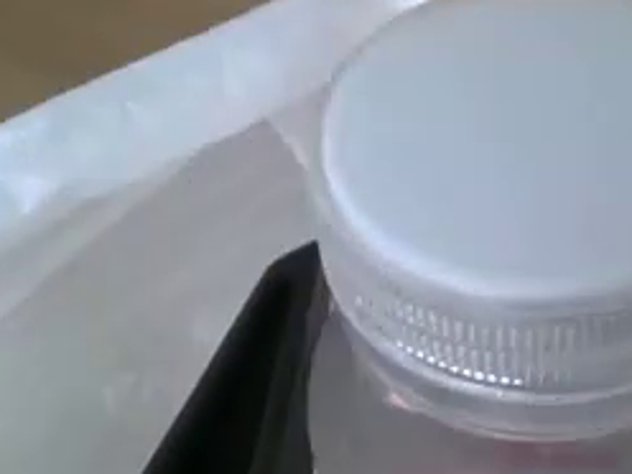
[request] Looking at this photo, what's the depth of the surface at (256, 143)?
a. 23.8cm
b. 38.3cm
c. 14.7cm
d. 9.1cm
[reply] a.
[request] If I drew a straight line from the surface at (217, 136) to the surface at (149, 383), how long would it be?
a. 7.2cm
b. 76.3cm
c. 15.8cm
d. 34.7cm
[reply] a.
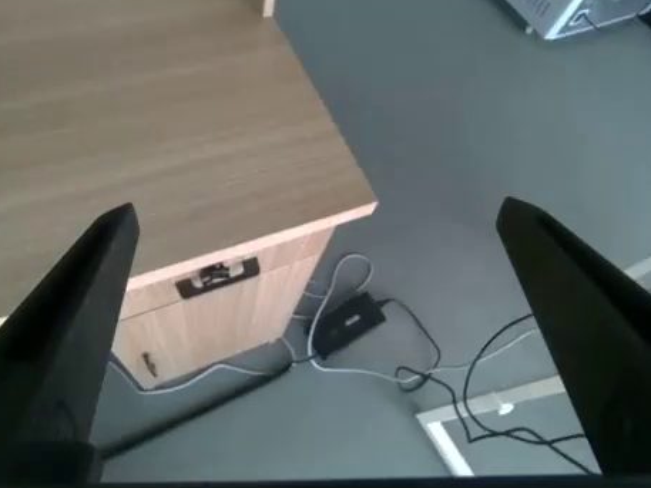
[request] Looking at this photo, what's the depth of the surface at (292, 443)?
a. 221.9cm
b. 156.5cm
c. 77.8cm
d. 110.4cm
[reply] d.
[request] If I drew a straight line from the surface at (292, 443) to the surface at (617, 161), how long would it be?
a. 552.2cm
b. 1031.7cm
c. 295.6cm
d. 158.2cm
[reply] d.
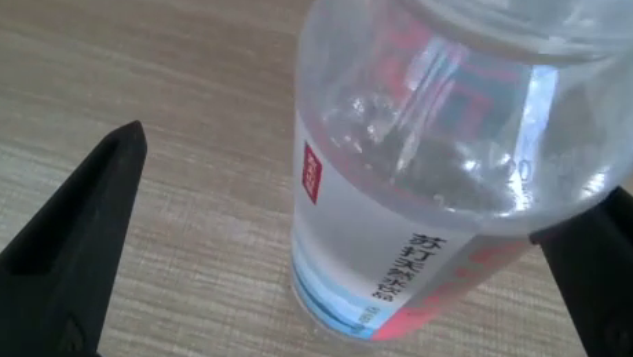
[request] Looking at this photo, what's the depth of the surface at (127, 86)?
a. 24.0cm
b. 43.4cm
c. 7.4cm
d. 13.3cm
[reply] a.
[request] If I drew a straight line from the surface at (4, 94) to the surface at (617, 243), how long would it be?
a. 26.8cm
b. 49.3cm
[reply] a.
